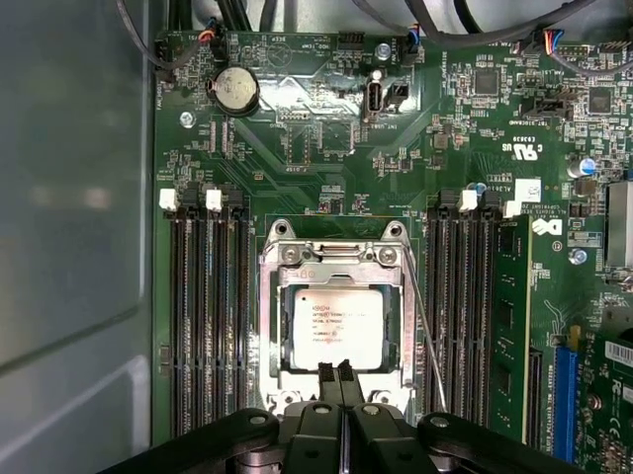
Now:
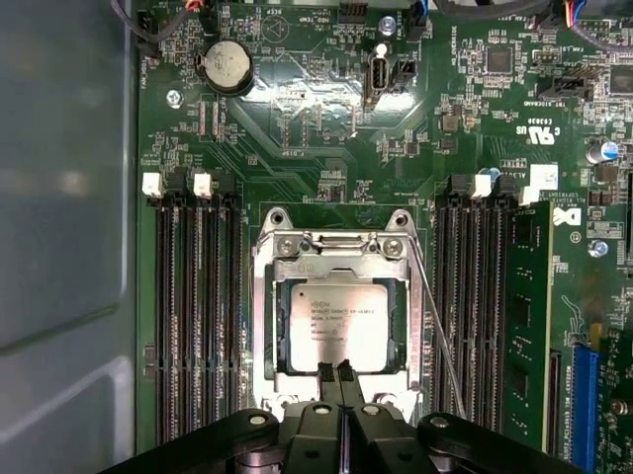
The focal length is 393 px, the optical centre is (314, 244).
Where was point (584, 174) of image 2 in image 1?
[565, 187]
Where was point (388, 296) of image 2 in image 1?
[383, 301]
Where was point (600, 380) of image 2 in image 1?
[578, 378]
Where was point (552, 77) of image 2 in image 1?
[534, 99]
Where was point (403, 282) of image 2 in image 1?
[397, 288]
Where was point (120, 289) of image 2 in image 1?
[138, 295]
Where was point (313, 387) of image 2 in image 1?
[314, 384]
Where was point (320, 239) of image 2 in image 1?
[321, 248]
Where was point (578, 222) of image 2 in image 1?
[559, 232]
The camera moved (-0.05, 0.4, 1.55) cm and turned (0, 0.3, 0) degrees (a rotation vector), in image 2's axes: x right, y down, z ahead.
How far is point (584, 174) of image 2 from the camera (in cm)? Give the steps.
In image 1: (565, 187)
Lens distortion: small
Corrected for the turn = (565, 187) rotated by (0, -0.3, 0) degrees = (562, 187)
Disparity in x = 562 - 584 = -22 px
Pixels from centre = 562 - 314 = 248 px
Depth = (focal length · move right - pixels from centre · move ahead) / disparity = (393 · (-0.05) - 248 · 1.55) / (-22) = (-19.65 - 384.4) / (-22) = -404.05 / (-22) = 18.4 cm
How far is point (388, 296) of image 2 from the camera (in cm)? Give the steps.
In image 1: (383, 301)
Lens distortion: small
Corrected for the turn = (383, 301) rotated by (0, -0.3, 0) degrees = (381, 301)
Disparity in x = 381 - 388 = -7 px, too small to triangulate
Depth by eye ≈ 17.2 cm
